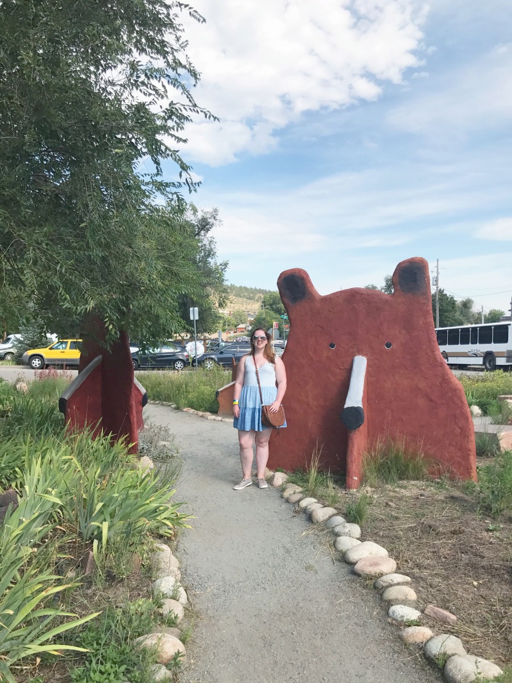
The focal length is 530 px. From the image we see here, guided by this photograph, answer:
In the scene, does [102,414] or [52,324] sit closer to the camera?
[52,324]

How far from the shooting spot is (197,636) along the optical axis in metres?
2.93

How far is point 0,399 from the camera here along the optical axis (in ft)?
29.1

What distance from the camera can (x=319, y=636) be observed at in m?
2.93

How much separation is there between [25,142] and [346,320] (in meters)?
3.53

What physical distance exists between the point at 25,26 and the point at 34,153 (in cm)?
93

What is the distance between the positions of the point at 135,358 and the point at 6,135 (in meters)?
20.8

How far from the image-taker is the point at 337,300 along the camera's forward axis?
588cm

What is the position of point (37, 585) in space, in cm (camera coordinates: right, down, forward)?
(-113, 125, 272)

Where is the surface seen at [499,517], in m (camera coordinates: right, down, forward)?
(2.01, 1.45, 4.37)

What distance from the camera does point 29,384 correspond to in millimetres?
11688

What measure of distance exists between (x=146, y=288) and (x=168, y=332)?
0.89 metres

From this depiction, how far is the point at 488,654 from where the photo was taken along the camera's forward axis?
2643mm

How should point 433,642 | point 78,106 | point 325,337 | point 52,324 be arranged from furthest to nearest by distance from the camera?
1. point 325,337
2. point 52,324
3. point 78,106
4. point 433,642

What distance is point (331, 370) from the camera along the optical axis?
582 centimetres

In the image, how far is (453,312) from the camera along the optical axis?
52125mm

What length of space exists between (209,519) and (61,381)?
778 cm

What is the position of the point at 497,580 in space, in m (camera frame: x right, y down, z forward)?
(1.54, 1.53, 3.37)

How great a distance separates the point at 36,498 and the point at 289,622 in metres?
1.74

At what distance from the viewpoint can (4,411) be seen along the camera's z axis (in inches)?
307

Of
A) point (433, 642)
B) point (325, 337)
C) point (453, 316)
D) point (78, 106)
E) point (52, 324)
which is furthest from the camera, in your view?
point (453, 316)

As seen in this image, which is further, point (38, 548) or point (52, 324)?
point (52, 324)
